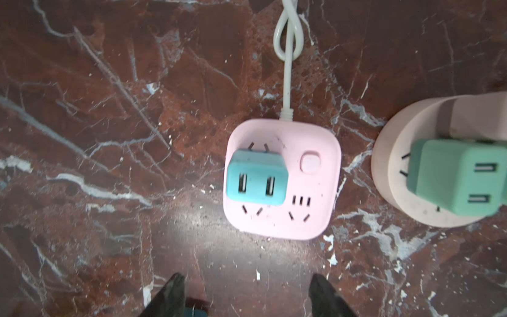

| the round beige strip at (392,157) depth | 6.9in |
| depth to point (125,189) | 8.8in |
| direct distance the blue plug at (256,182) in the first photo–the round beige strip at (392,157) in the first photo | 4.7in |
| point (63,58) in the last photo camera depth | 8.0in |
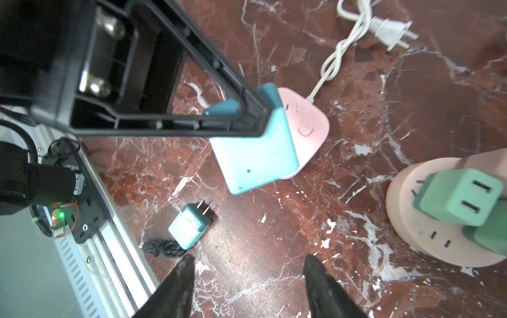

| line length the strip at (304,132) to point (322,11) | 8.0in |
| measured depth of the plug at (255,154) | 3.5in |
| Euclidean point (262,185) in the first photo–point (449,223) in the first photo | 6.7in |
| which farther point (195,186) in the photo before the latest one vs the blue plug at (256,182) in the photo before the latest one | Point (195,186) in the photo before the latest one |
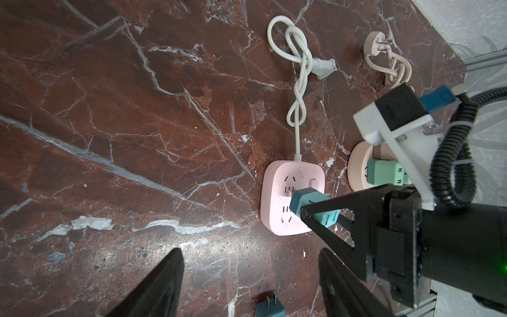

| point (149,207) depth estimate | 7.8in |
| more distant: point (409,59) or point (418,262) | Point (409,59) |
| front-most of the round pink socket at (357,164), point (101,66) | Point (101,66) |
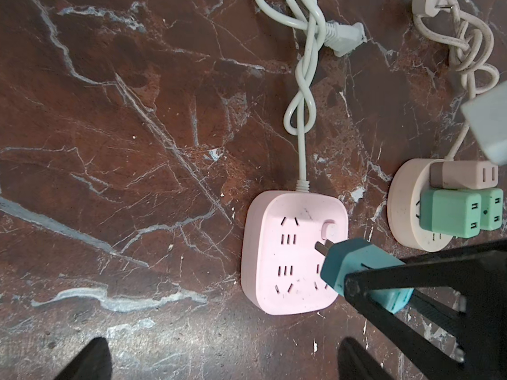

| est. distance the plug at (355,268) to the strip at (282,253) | 2.8in |
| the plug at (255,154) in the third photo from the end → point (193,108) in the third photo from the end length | 10.1in |
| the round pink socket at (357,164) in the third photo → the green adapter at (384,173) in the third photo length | 1.7in |
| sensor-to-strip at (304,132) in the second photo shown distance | 8.9in |
